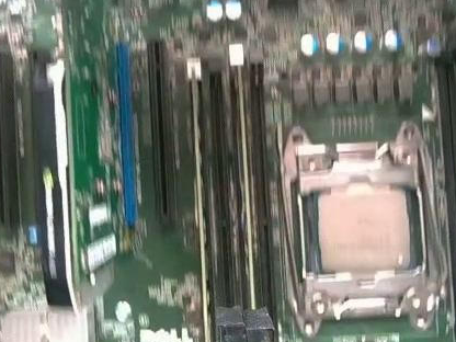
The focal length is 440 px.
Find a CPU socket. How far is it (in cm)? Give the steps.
Location: (366, 257)
Edges: (359, 142), (369, 316)
Span in the image = √((369 − 359)² + (316 − 142)²) = 174 px
Real span ≈ 8.6 cm
Distance from the camera = focal length × real span ÷ span in the image = 440 × 8.6 ÷ 174 = 21.7 cm
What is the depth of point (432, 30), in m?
0.220
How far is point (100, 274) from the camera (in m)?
0.179
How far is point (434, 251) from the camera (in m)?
0.213
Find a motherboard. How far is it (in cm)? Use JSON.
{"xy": [284, 128], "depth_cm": 22.1}
